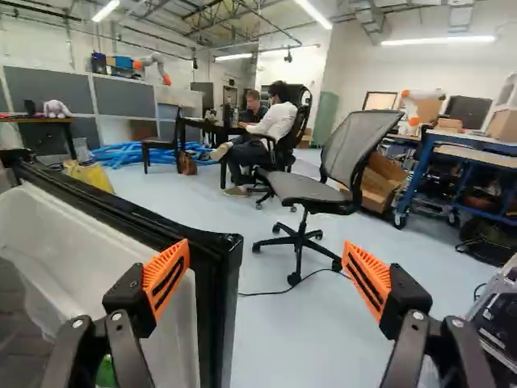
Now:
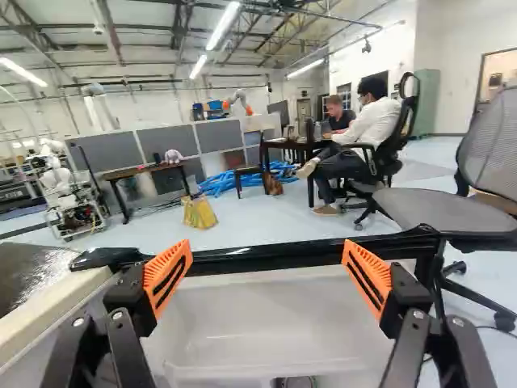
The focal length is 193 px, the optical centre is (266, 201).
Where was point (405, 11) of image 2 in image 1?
[321, 37]
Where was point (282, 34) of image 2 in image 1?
[214, 12]
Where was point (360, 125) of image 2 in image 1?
[267, 121]
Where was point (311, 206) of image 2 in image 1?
[223, 188]
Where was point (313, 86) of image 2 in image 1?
[240, 78]
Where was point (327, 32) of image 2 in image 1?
[258, 30]
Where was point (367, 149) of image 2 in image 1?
[270, 141]
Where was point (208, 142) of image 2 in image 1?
[109, 103]
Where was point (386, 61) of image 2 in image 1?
[302, 75]
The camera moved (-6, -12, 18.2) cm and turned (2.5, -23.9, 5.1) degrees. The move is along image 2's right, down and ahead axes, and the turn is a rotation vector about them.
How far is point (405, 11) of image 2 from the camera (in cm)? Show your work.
In image 1: (321, 37)
Lens distortion: too large to triangulate
Depth by eye ≈ 451.7 cm
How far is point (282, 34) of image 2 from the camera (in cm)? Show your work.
In image 1: (214, 12)
Lens distortion: small
With the camera's turn undone = (214, 12) rotated by (-2.5, 23.9, -5.1) degrees = (281, 36)
Disparity in y = 36 − 34 = 2 px, too small to triangulate
Depth by eye ≈ 594.9 cm
